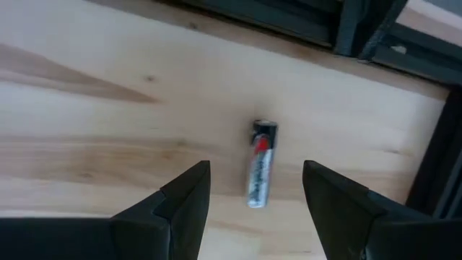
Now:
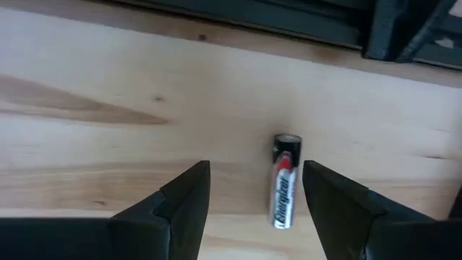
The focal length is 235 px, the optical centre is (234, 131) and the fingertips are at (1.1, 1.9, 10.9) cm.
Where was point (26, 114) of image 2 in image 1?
[22, 83]
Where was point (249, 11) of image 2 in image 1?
[237, 5]
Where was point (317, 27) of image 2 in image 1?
[295, 24]
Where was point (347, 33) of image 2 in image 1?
[319, 32]
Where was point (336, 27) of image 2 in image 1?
[311, 25]
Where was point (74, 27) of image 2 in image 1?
[77, 6]
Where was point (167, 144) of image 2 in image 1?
[153, 122]
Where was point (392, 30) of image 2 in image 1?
[355, 31]
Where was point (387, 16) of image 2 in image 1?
[351, 18]
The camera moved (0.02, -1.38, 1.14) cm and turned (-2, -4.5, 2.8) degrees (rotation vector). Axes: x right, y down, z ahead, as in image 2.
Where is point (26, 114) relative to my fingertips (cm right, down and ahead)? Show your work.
In image 1: (22, 83)
Lens distortion: small
With the camera's turn undone = (22, 83) rotated by (2, 4.5, -2.8) degrees = (50, 87)
Disparity in y = 87 − 114 = -27 px
Pixels from centre = 87 − 131 = -44 px
Depth = (focal length × move down − pixels from centre × move ahead) / disparity = (235 × (-1.38) − (-44) × 1.14) / (-27) = (-324.3 − (-50.16)) / (-27) = -274.14 / (-27) = 10.2 cm
Right of the camera ≈ -9.2 cm
Down from the camera ≈ -0.7 cm
From the fingertips = (right, down, depth) − fingertips = (-9.2, -0.7, 10.2) − (1.1, 1.9, 10.9) = (-10.3, -2.6, -0.7) cm
Is that point where the fingertips would close? no
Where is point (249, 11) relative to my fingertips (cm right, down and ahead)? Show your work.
In image 1: (237, 5)
Lens distortion: small
With the camera's turn undone = (237, 5) rotated by (2, 4.5, -2.8) degrees = (249, -7)
Disparity in y = -7 − 11 = -18 px
Pixels from centre = -7 − 131 = -138 px
Depth = (focal length × move down − pixels from centre × move ahead) / disparity = (235 × (-1.38) − (-138) × 1.14) / (-18) = (-324.3 − (-157.32)) / (-18) = -166.98 / (-18) = 9.3 cm
Right of the camera = (x − centre x) × depth / focal length = (249 − 234) × 9.3 / 235 = 0.6 cm
Down from the camera = (y − centre y) × depth / focal length = (11 − 131) × 9.3 / 235 = -4.7 cm
From the fingertips = (right, down, depth) − fingertips = (0.6, -4.7, 9.3) − (1.1, 1.9, 10.9) = (-0.5, -6.6, -1.6) cm
Is that point where the fingertips would close? no
